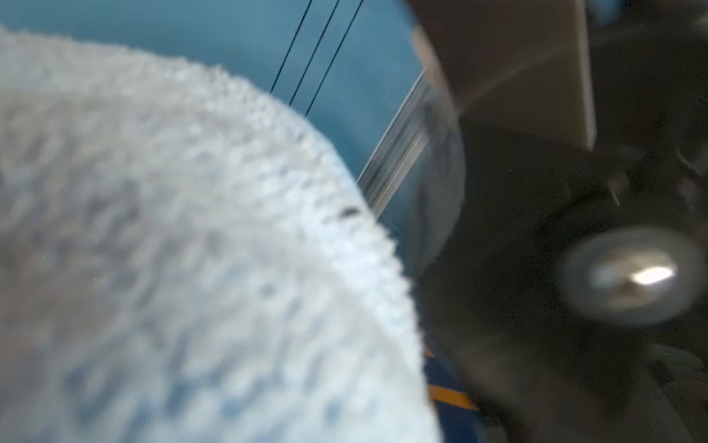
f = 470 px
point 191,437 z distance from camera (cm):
5
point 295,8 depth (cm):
45
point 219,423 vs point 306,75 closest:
point 219,423
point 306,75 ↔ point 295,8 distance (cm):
9
